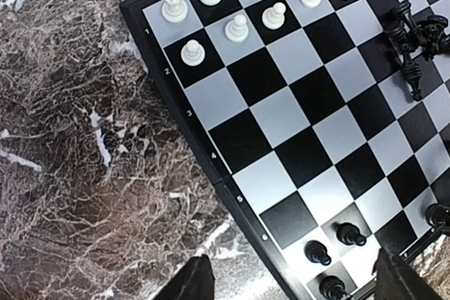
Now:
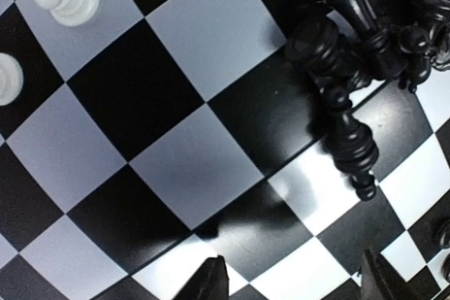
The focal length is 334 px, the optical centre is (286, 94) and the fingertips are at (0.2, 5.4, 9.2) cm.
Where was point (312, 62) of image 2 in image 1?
[394, 34]
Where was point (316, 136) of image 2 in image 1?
[393, 71]
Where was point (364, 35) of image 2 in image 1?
[412, 29]
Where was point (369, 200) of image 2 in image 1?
[419, 104]
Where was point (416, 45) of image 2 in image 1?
[431, 30]
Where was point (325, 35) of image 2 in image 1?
[400, 24]
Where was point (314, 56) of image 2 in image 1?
[395, 32]
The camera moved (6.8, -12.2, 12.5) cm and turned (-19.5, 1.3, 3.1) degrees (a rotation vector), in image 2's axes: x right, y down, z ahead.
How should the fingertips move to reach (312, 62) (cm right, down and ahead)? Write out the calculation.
Same point in image 1: (394, 34)
Lens distortion: small
With the camera's turn undone = (394, 34) rotated by (19.5, -1.3, -3.1) degrees = (392, -102)
Shift in y = -102 - 62 = -164 px
Pixels from centre = -102 - 94 = -196 px
Depth = (focal length · move down - pixels from centre · move ahead) / shift = (334 · (-12.2) - (-196) · 12.5) / (-164) = (-4074.8 - (-2450)) / (-164) = -1624.8 / (-164) = 9.9 cm
Right of the camera = (x - centre x) · depth / focal length = (312 - 286) · 9.9 / 334 = 0.8 cm
Down from the camera = (y - centre y) · depth / focal length = (62 - 94) · 9.9 / 334 = -0.9 cm
From the fingertips = (right, down, depth) - fingertips = (0.8, -0.9, 9.9) - (0.2, 5.4, 9.2) = (0.6, -6.3, 0.7) cm
Between the fingers? no
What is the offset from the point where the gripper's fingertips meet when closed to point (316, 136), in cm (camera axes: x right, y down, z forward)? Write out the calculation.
Same point in image 1: (393, 71)
Lens distortion: small
With the camera's turn undone = (393, 71) rotated by (19.5, -1.3, -3.1) degrees = (389, -56)
Shift in y = -56 - 136 = -192 px
Pixels from centre = -56 - 94 = -150 px
Depth = (focal length · move down - pixels from centre · move ahead) / shift = (334 · (-12.2) - (-150) · 12.5) / (-192) = (-4074.8 - (-1875)) / (-192) = -2199.8 / (-192) = 11.5 cm
Right of the camera = (x - centre x) · depth / focal length = (316 - 286) · 11.5 / 334 = 1.0 cm
Down from the camera = (y - centre y) · depth / focal length = (136 - 94) · 11.5 / 334 = 1.4 cm
From the fingertips = (right, down, depth) - fingertips = (1.0, 1.4, 11.5) - (0.2, 5.4, 9.2) = (0.8, -4.0, 2.3) cm
Between the fingers? no
